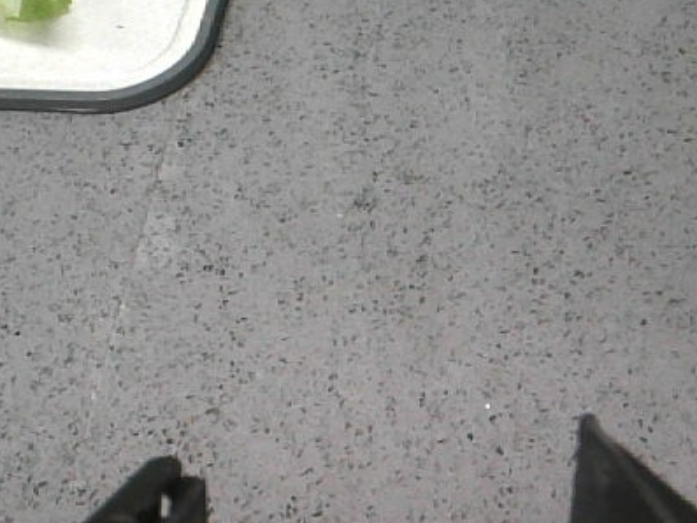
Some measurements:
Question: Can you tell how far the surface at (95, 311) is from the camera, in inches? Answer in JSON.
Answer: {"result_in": 12.4}

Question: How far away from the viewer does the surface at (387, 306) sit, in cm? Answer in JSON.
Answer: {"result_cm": 30.7}

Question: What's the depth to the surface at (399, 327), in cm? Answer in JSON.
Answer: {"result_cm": 30.1}

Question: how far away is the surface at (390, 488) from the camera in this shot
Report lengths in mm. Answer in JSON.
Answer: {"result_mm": 267}

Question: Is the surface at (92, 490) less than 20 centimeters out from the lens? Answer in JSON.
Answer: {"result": false}

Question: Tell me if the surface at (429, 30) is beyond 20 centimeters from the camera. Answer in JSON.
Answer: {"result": true}

